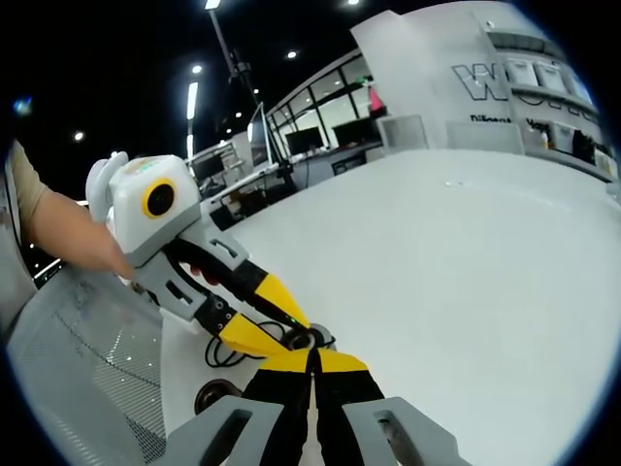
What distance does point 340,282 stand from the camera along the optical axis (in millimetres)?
211

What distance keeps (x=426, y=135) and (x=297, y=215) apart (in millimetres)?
1388

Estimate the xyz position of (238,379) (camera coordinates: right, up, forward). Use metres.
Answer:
(-0.062, -0.109, 0.135)

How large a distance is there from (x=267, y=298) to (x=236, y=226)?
1.485 feet

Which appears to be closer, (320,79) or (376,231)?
(376,231)

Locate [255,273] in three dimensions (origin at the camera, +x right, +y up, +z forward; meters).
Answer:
(-0.042, -0.020, 0.145)

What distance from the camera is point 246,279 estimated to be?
0.14m

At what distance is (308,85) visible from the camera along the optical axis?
2658 mm

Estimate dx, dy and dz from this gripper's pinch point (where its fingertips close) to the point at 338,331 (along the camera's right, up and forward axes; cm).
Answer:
(1.6, -0.8, 3.1)

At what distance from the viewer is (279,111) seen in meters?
3.39

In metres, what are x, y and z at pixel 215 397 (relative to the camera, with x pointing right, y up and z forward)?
(-0.068, -0.106, 0.103)

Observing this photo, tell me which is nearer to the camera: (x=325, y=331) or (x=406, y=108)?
(x=325, y=331)

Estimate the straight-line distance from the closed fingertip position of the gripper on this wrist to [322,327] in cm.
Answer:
1.6

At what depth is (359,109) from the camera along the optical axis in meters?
2.45

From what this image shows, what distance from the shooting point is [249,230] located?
1.525 feet

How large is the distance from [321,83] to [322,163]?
1.98m

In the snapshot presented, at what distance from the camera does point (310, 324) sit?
14.5 centimetres

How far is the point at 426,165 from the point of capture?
1.770 feet

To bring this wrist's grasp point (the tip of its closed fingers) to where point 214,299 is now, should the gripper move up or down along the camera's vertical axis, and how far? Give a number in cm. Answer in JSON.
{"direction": "up", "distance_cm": 2.6}

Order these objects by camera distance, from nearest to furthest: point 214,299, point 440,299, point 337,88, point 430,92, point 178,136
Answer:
point 214,299 < point 440,299 < point 430,92 < point 337,88 < point 178,136

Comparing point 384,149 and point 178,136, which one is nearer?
point 384,149

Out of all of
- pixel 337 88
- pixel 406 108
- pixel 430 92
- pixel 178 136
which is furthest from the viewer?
pixel 178 136

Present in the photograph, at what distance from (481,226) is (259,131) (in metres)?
0.71

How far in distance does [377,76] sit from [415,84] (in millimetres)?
430

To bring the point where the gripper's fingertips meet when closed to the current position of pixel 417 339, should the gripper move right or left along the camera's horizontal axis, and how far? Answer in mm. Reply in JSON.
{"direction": "right", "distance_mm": 72}

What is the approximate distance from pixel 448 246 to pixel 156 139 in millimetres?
4132

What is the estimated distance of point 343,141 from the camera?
250.8 cm
